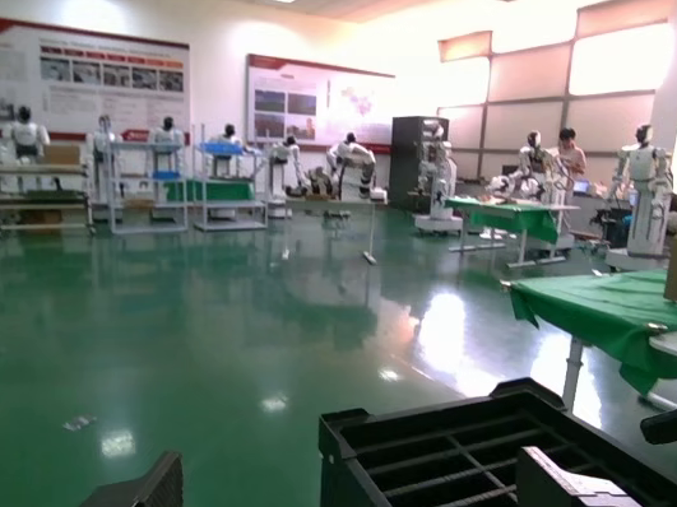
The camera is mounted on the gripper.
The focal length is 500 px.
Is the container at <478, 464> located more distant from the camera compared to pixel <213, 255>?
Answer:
No.
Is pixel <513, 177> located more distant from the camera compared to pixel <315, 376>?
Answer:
Yes.
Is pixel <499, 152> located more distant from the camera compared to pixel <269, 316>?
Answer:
Yes.
